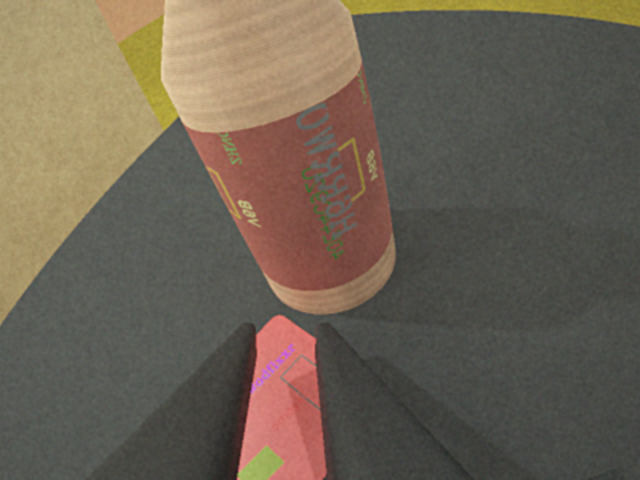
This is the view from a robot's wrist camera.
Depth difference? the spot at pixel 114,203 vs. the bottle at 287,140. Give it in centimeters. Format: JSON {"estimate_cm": 14.4}
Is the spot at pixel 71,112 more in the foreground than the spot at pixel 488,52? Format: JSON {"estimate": false}
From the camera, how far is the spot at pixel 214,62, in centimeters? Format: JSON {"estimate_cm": 7.5}
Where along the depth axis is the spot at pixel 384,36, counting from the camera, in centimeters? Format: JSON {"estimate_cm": 31.3}
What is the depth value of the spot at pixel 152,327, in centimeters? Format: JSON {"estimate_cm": 15.5}
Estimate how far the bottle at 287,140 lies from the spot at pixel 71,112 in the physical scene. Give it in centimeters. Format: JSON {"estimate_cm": 57.3}
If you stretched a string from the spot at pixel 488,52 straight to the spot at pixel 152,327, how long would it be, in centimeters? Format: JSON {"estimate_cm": 28.4}
